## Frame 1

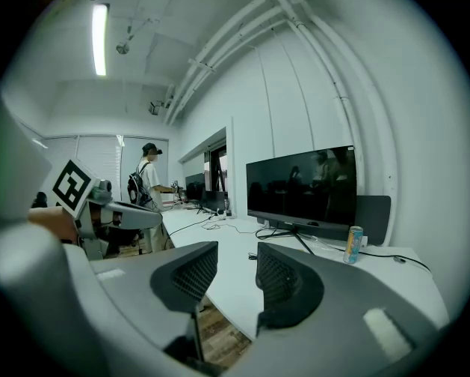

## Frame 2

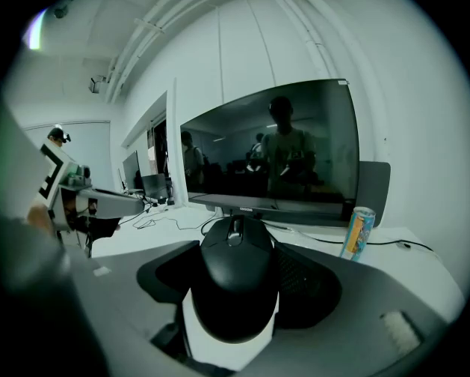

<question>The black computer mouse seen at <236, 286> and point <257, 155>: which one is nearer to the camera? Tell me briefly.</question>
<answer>The nearer one is the black computer mouse seen at <236, 286>.</answer>
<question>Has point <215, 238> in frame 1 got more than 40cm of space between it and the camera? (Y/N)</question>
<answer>Y.</answer>
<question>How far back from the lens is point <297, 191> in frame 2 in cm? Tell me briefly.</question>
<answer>The depth is 27.1cm.</answer>
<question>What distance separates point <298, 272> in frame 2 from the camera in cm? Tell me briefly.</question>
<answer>About 6.2cm from the camera.</answer>
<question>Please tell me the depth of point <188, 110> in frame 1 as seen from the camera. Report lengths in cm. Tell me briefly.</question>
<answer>It's roughly 225.7cm from the lens.</answer>
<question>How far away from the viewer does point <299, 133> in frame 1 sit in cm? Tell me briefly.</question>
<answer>I'd say 66.3cm.</answer>
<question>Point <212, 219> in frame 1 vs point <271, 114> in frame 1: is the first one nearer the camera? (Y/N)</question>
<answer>N.</answer>
